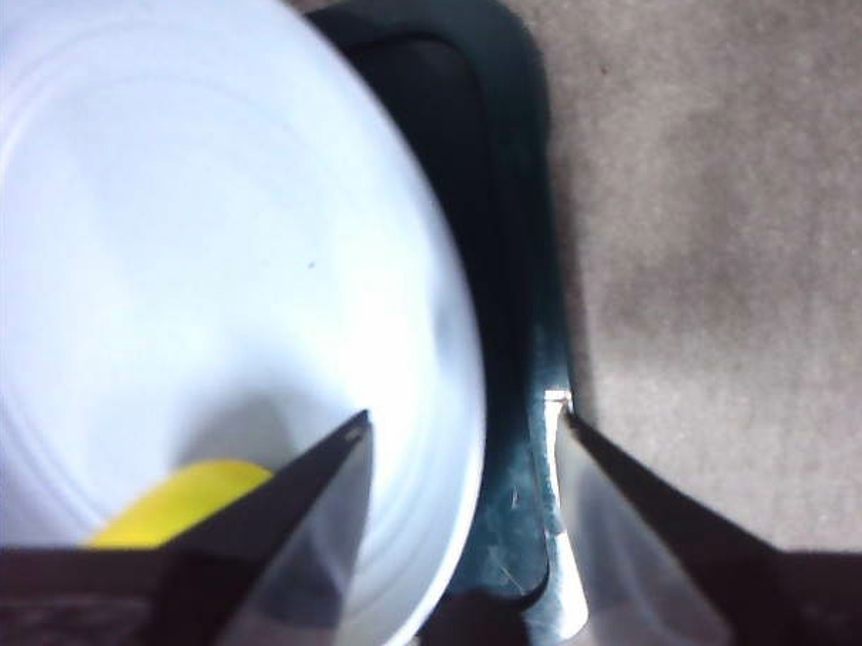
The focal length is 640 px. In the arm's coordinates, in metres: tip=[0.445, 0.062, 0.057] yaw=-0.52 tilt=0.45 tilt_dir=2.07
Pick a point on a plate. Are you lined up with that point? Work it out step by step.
Plate: at (183, 247)
Going straight down, the gripper lands at: (523, 406)
Offset right in the image ≈ -0.093 m
Offset up in the image ≈ 0.036 m
Image right, in the arm's axes = (cos(yaw), sin(yaw)) = (cos(-0.52), sin(-0.52)) = (0.868, -0.497)
Image up, in the arm's axes = (-sin(yaw), cos(yaw)) = (0.497, 0.868)
Move = offset right * image right + offset up * image up = -0.093 * (0.868, -0.497) + 0.036 * (0.497, 0.868) = (-0.063, 0.077) m
Goal = tip + move = (0.445, 0.062) + (-0.063, 0.077) = (0.382, 0.139) m
Length of the move = sqrt((-0.063)^2 + 0.077^2) = 0.099 m
Lined up (within 0.02 m)? 0.099 >= 0.02, so no
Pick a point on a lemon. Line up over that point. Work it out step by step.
Lemon: at (168, 511)
Going straight down, the gripper lands at: (523, 406)
Offset right in the image ≈ -0.071 m
Offset up in the image ≈ -0.022 m
Image right, in the arm's axes = (cos(yaw), sin(yaw)) = (cos(-0.52), sin(-0.52)) = (0.868, -0.497)
Image up, in the arm's axes = (-sin(yaw), cos(yaw)) = (0.497, 0.868)
Move = offset right * image right + offset up * image up = -0.071 * (0.868, -0.497) + (-0.022) * (0.497, 0.868) = (-0.073, 0.016) m
Goal = tip + move = (0.445, 0.062) + (-0.073, 0.016) = (0.372, 0.078) m
Length of the move = sqrt((-0.073)^2 + 0.016^2) = 0.075 m
Lined up to begin with (within 0.02 m)? 0.075 >= 0.02, so no
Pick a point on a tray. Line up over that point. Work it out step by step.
Tray: at (495, 247)
Going straight down, the gripper lands at: (523, 406)
Offset right in the image ≈ -0.007 m
Offset up in the image ≈ 0.038 m
Image right, in the arm's axes = (cos(yaw), sin(yaw)) = (cos(-0.52), sin(-0.52)) = (0.868, -0.497)
Image up, in the arm's axes = (-sin(yaw), cos(yaw)) = (0.497, 0.868)
Move = offset right * image right + offset up * image up = -0.007 * (0.868, -0.497) + 0.038 * (0.497, 0.868) = (0.013, 0.036) m
Goal = tip + move = (0.445, 0.062) + (0.013, 0.036) = (0.458, 0.098) m
Length of the move = sqrt(0.013^2 + 0.036^2) = 0.038 m
Lined up to begin with (within 0.02 m)? 0.038 >= 0.02, so no
